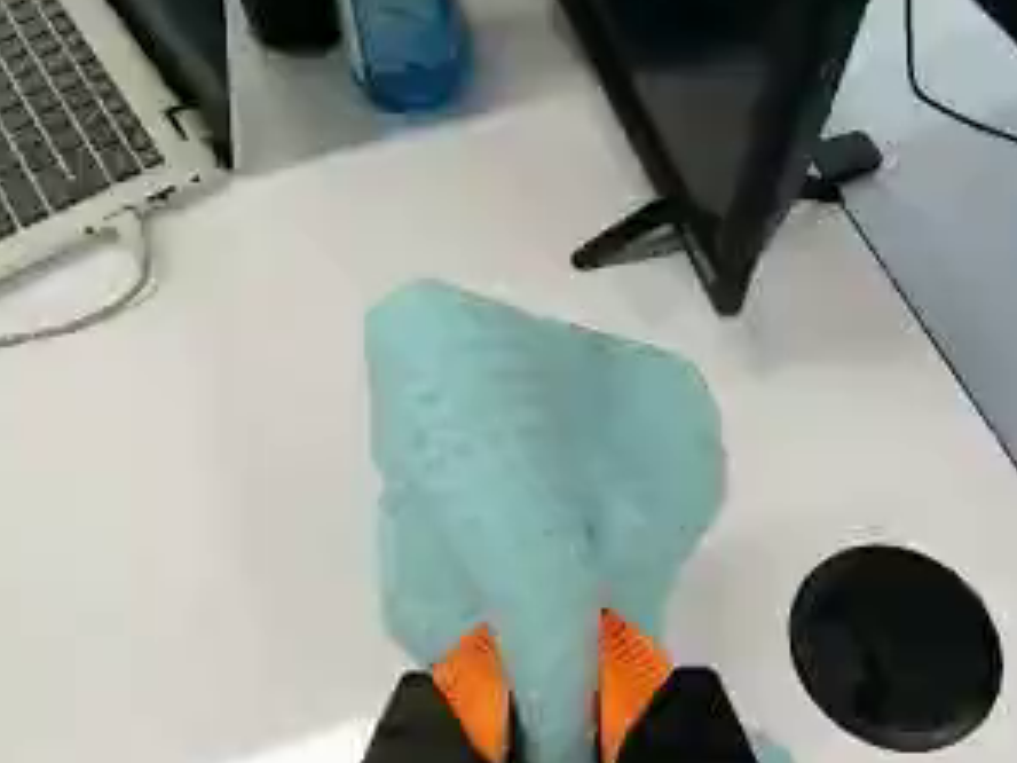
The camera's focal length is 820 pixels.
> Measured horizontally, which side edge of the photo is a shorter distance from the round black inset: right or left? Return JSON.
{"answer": "right"}
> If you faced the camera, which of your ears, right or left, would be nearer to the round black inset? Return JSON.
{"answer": "left"}
